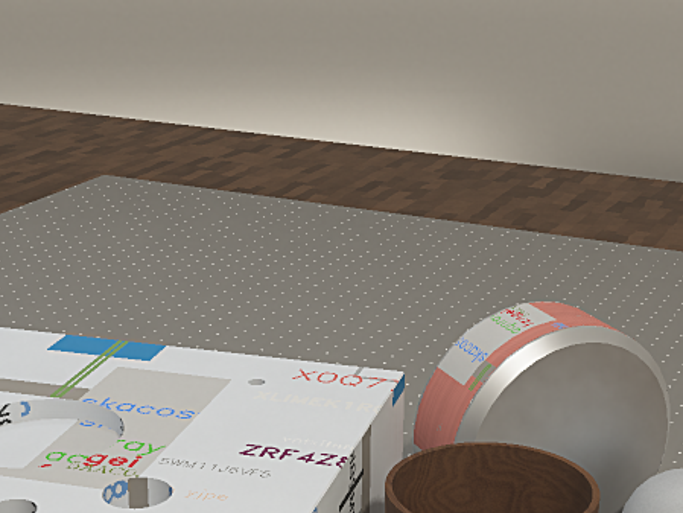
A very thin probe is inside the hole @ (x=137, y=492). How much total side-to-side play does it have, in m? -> 0.018
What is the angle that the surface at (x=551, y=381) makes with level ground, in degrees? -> 90
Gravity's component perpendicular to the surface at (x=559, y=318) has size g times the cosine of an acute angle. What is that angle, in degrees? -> 2
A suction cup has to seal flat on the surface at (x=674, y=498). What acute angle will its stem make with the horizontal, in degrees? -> 57
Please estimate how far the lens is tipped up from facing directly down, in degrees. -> 73
